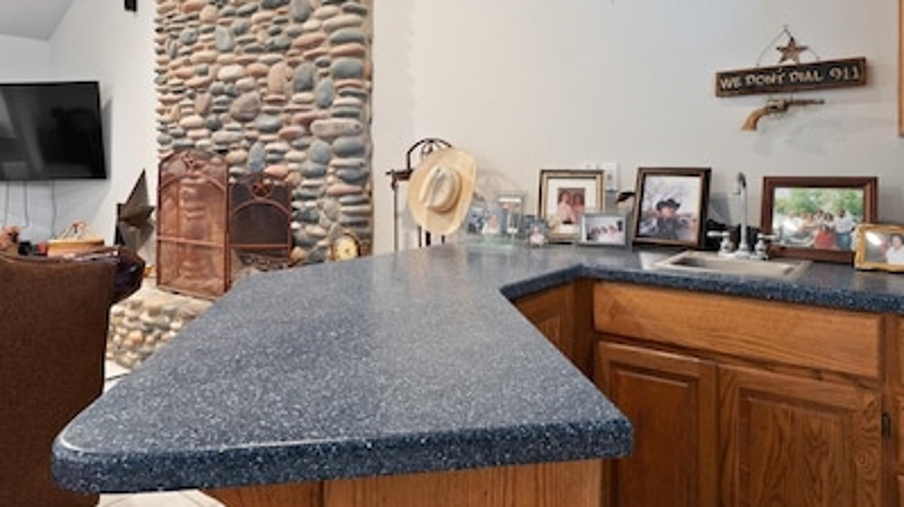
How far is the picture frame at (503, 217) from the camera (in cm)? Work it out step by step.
Opposite edges: (510, 193), (510, 240)
Physical size ≈ 20.0 cm
Size in pixels = 240 - 193 = 47 px
Focal length ≈ 580 px
Depth = focal length · physical size / size in pixels = 580 · 20.0 / 47 = 246.8 cm
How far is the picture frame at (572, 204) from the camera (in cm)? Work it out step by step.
Opposite edges: (571, 169), (571, 242)
Physical size ≈ 30.3 cm
Size in pixels = 242 - 169 = 73 px
Depth = focal length · physical size / size in pixels = 580 · 30.3 / 73 = 240.7 cm
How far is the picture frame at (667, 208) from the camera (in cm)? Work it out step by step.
Opposite edges: (671, 167), (671, 246)
Physical size ≈ 29.9 cm
Size in pixels = 246 - 167 = 79 px
Depth = focal length · physical size / size in pixels = 580 · 29.9 / 79 = 219.5 cm
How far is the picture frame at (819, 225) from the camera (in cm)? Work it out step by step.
Opposite edges: (759, 219), (878, 219)
Physical size ≈ 38.6 cm
Size in pixels = 878 - 759 = 119 px
Depth = focal length · physical size / size in pixels = 580 · 38.6 / 119 = 188.1 cm
